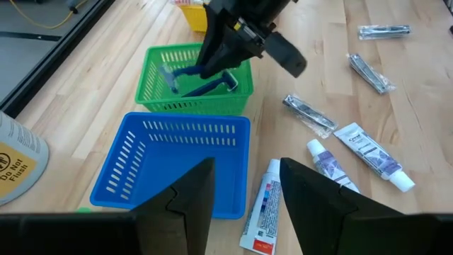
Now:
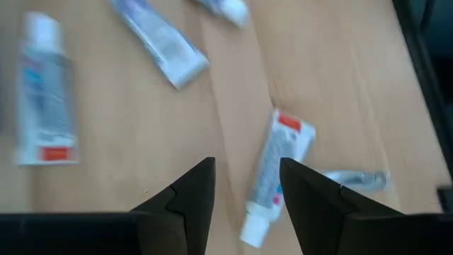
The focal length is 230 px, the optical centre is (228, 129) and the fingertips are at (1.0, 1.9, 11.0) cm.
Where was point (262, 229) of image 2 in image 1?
out of view
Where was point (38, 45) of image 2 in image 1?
[273, 176]
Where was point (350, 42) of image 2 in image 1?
out of view
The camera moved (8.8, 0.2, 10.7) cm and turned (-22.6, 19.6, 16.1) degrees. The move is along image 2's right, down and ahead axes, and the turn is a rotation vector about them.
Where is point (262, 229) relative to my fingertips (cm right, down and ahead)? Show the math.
Match in image 1: out of view, so can't triangulate
Depth ≈ 15.9 cm
Right of the camera = (x - centre x) * depth / focal length = (262 - 228) * 15.9 / 230 = 2.4 cm
Down from the camera = (y - centre y) * depth / focal length = (229 - 129) * 15.9 / 230 = 6.9 cm
Offset = (right, down, depth) - fingertips = (2.4, 6.9, 15.9) - (1.0, 1.9, 11.0) = (1.4, 5.0, 4.9) cm
Would closing now pinch that exact spot? no
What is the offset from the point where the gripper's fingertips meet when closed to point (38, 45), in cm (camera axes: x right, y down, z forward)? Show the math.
Match in image 1: (273, 176)
Lens distortion: small
With the camera's turn undone = (273, 176) rotated by (22.6, -19.6, -16.1) degrees = (192, 81)
Shift in x = 192 - 38 = 154 px
Pixels from centre = 192 - 228 = -36 px
Depth = (focal length * move right - pixels from centre * move ahead) / shift = (230 * 8.8 - (-36) * 10.7) / 154 = (2024 - (-385.2)) / 154 = 2409.2 / 154 = 15.6 cm
Right of the camera ≈ -13.1 cm
Down from the camera ≈ -5.8 cm
Offset = (right, down, depth) - fingertips = (-13.1, -5.8, 15.6) - (1.0, 1.9, 11.0) = (-14.1, -7.7, 4.6) cm
Would closing now pinch that exact spot? no
